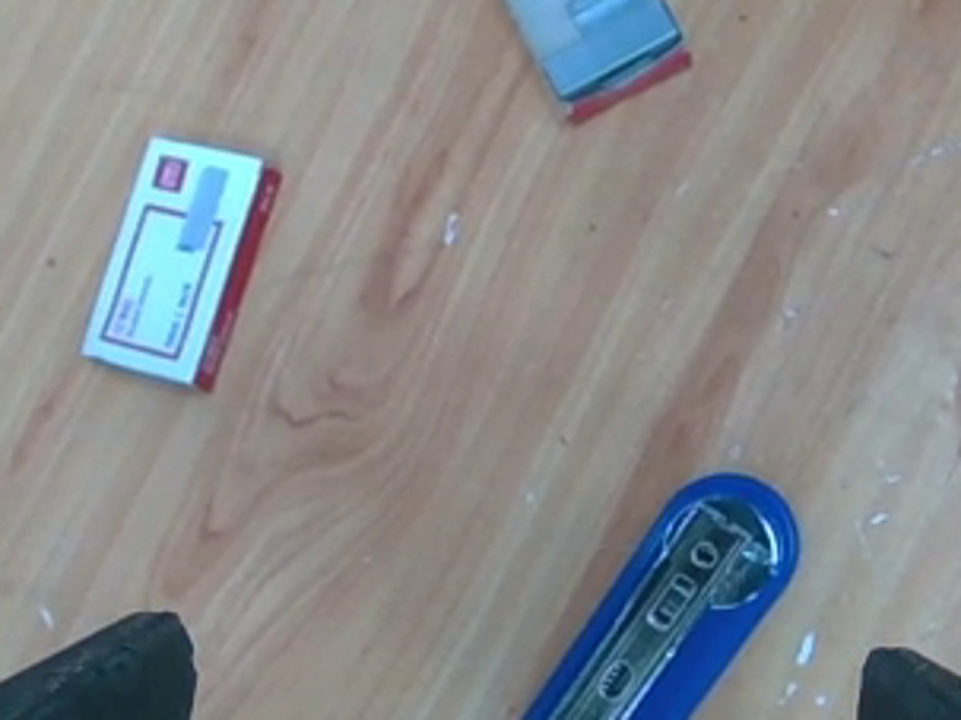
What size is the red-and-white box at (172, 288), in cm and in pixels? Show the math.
Physical size ≈ 6.9 cm
Edges: (146, 372), (218, 149)
Size in the image = √((218 - 146)² + (372 - 149)²) = 234 px
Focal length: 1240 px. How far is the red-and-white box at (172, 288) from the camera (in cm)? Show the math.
Depth = focal length × physical size / size in the image = 1240 × 6.9 / 234 = 36.6 cm
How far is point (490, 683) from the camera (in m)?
0.34
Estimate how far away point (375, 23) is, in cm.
36.7
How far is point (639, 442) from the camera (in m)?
0.34
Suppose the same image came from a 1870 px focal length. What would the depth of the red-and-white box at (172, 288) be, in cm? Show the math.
Depth = focal length × physical size / size in the image = 1870 × 6.9 / 234 = 55.1 cm
